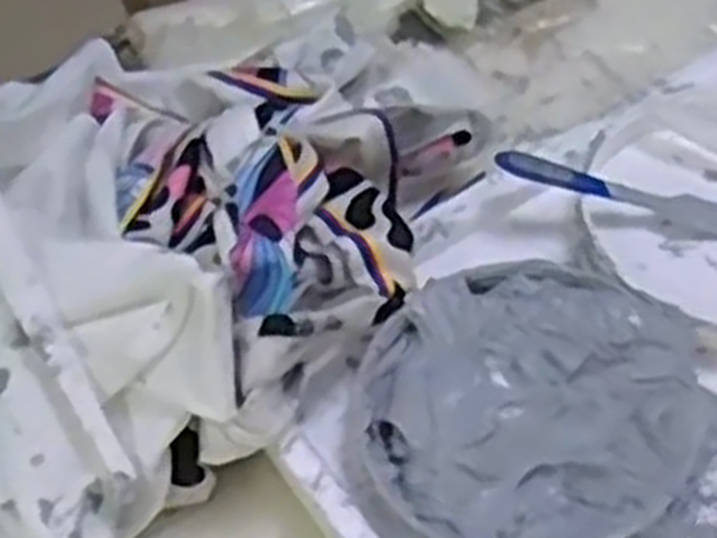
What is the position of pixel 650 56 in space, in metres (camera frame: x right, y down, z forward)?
(0.113, -0.082, 0.465)

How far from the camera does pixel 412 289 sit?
37.3cm

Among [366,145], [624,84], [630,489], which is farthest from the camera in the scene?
[624,84]

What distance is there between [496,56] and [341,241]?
14.0 centimetres

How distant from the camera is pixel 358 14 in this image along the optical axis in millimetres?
495

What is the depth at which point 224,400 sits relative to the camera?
0.33 meters

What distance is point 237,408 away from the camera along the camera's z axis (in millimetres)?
336

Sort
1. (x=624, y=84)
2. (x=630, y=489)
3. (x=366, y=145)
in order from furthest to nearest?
(x=624, y=84)
(x=366, y=145)
(x=630, y=489)

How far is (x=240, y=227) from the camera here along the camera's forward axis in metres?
0.35

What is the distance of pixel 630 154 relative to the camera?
0.42 metres

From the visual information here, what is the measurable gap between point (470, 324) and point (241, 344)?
73 millimetres

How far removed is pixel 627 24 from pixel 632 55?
0.02m

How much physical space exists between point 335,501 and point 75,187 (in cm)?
13.5

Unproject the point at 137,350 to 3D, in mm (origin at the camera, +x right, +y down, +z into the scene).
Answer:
(-61, 23, 336)

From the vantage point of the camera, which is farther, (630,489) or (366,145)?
(366,145)

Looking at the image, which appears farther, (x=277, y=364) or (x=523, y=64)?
(x=523, y=64)

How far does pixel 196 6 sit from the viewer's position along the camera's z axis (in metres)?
0.50

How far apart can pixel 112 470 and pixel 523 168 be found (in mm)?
160

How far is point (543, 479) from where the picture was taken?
1.135 ft

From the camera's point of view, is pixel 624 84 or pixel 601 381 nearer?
pixel 601 381

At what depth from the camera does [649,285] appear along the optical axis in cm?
38.8

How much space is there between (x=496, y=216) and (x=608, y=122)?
0.171 feet

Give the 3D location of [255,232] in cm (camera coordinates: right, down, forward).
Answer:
(-2.9, -1.0, 34.4)
